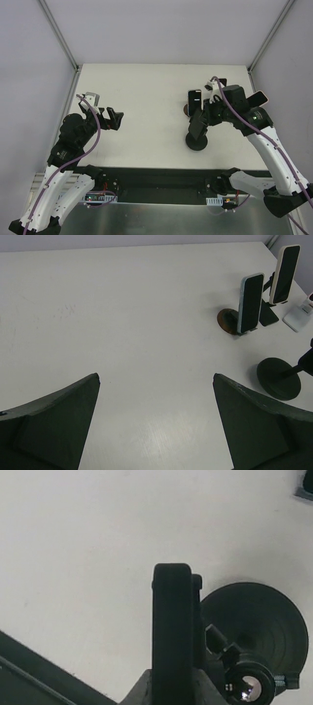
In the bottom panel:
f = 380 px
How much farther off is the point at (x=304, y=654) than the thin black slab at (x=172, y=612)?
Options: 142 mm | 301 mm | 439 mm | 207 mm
207 mm
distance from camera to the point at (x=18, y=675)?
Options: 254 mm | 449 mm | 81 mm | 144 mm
449 mm
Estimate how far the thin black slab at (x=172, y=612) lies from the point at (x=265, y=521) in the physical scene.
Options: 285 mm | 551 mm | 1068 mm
285 mm
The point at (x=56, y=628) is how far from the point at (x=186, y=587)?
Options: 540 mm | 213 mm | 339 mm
339 mm
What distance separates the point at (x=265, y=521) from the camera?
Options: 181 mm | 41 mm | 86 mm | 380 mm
380 mm
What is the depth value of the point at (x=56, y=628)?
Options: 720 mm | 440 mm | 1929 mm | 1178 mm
440 mm
